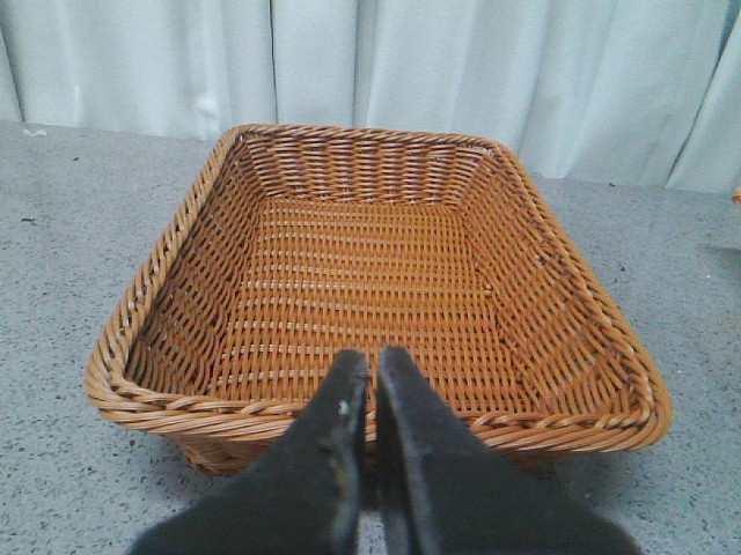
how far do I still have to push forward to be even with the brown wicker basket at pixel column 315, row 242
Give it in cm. To be level with the brown wicker basket at pixel column 315, row 242, the gripper must still advance 31.0 cm.
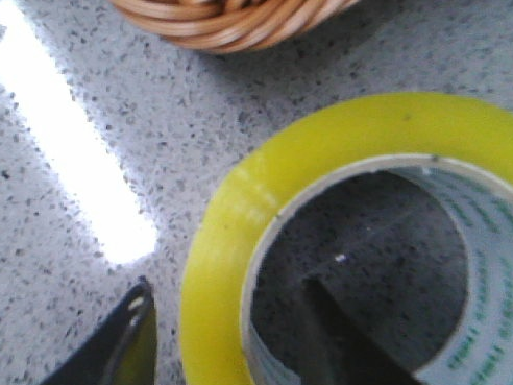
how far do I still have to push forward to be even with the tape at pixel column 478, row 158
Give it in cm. To be level with the tape at pixel column 478, row 158, the gripper must still advance 1.7 cm.
